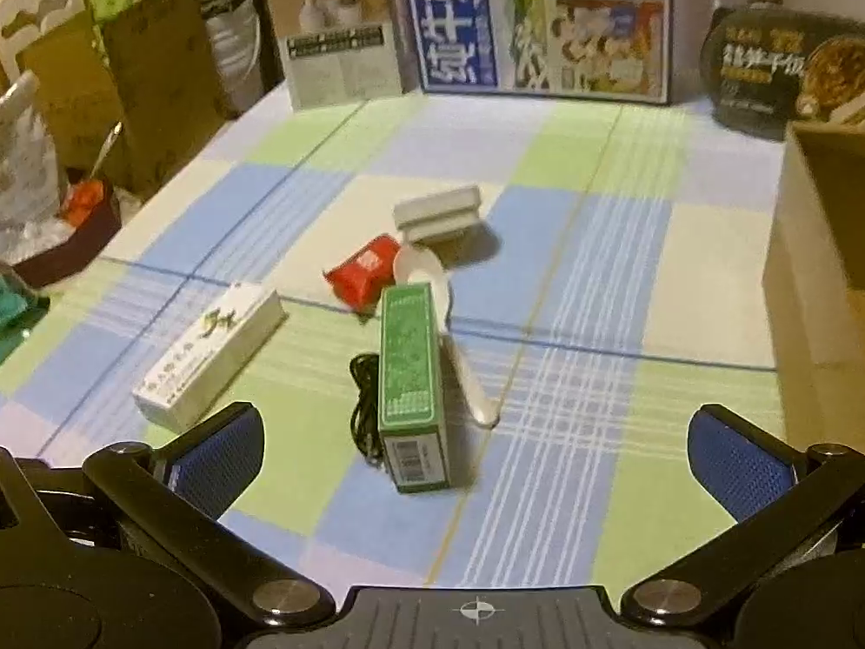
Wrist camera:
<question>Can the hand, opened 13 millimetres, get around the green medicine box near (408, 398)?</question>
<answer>no</answer>
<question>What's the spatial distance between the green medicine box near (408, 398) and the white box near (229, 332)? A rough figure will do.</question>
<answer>about 166 millimetres</answer>
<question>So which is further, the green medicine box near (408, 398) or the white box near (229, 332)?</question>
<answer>the white box</answer>
